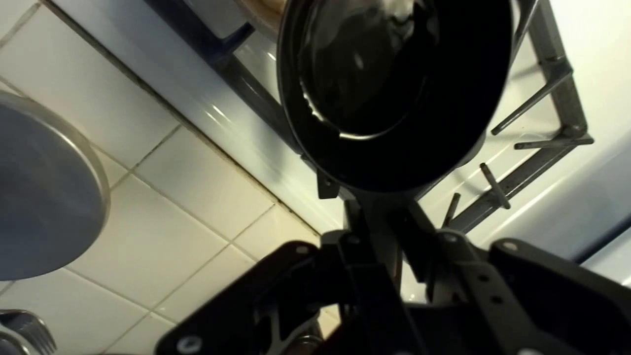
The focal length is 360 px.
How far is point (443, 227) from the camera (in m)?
0.44
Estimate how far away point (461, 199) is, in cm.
43.0
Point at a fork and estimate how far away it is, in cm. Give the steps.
Position in the image: (18, 319)
Opposite edges: (23, 337), (37, 317)
Size in the image = sqrt((37 - 23)^2 + (337 - 317)^2) = 24 px
Actual size: about 2.3 cm
Depth = focal length * actual size / size in the image = 360 * 2.3 / 24 = 34.5 cm
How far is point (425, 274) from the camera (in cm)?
13.6
